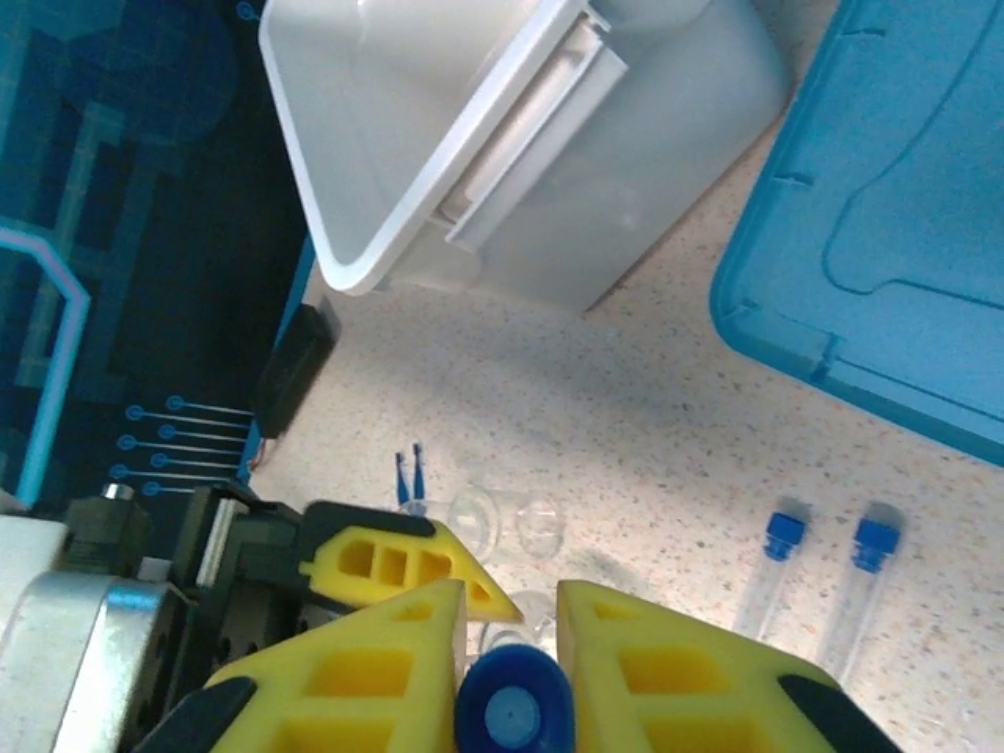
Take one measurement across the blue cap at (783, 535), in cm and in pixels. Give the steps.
Physical span ~ 2.0 cm
Opposite edges: (776, 558), (790, 517)
Span in the image = sqrt((790 - 776)**2 + (558 - 517)**2) = 43 px
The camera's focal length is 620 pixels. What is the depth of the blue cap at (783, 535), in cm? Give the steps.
Depth = focal length * physical span / span in the image = 620 * 2.0 / 43 = 28.8 cm
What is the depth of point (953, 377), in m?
0.251
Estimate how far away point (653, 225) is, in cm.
35.4
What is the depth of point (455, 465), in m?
0.472
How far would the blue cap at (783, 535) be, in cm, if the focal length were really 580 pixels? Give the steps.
Depth = focal length * physical span / span in the image = 580 * 2.0 / 43 = 27.0 cm
